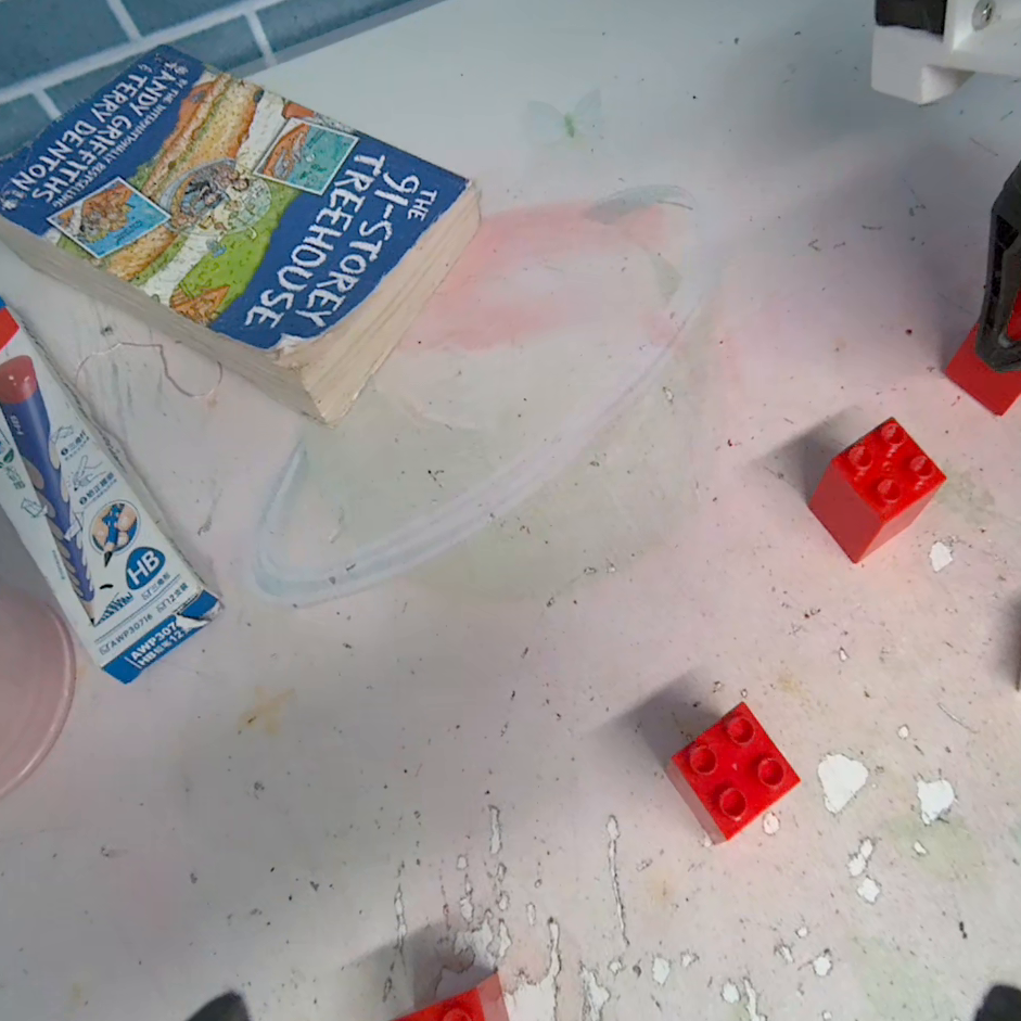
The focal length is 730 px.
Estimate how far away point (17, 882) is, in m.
0.28
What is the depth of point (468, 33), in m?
0.41
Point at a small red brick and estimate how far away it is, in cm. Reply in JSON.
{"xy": [735, 773], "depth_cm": 24.5}
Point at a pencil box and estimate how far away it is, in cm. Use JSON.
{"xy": [133, 597], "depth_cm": 29.9}
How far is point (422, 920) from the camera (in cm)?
27.0
